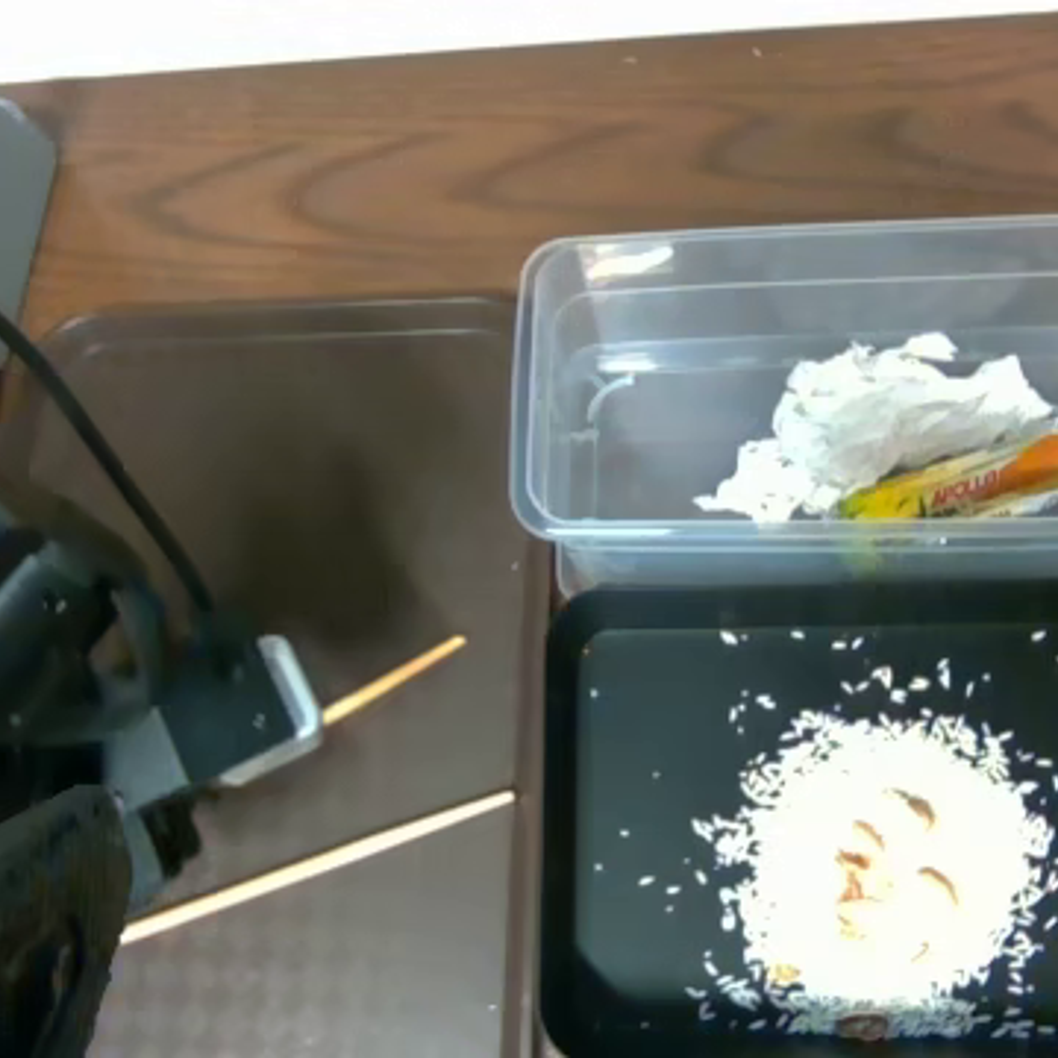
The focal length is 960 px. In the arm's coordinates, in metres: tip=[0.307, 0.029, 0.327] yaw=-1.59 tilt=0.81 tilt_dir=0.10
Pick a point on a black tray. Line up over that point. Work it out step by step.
Black tray: at (648, 753)
Where the gripper would land: (684, 893)
Offset right in the image: about -0.014 m
Offset up in the image: about 0.058 m
Image right, in the arm's axes = (cos(yaw), sin(yaw)) = (cos(-1.59), sin(-1.59)) = (-0.019, -1.000)
Image up, in the arm's axes = (-sin(yaw), cos(yaw)) = (1.000, -0.019)
Move = offset right * image right + offset up * image up = -0.014 * (-0.019, -1.000) + 0.058 * (1.000, -0.019) = (0.058, 0.013) m
Goal = tip + move = (0.307, 0.029) + (0.058, 0.013) = (0.365, 0.042) m
Distance to move = sqrt(0.058^2 + 0.013^2) = 0.059 m
Lined up already (within 0.02 m)? 0.059 >= 0.02, so no
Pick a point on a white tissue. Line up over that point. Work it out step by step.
White tissue: at (877, 415)
Where the gripper would land: (684, 893)
Offset right in the image: about 0.095 m
Offset up in the image: about 0.206 m
Image right, in the arm's axes = (cos(yaw), sin(yaw)) = (cos(-1.59), sin(-1.59)) = (-0.019, -1.000)
Image up, in the arm's axes = (-sin(yaw), cos(yaw)) = (1.000, -0.019)
Move = offset right * image right + offset up * image up = 0.095 * (-0.019, -1.000) + 0.206 * (1.000, -0.019) = (0.204, -0.099) m
Goal = tip + move = (0.307, 0.029) + (0.204, -0.099) = (0.511, -0.070) m
Distance to move = sqrt(0.204^2 + (-0.099)^2) = 0.227 m
Lined up already (within 0.02 m)? 0.227 >= 0.02, so no
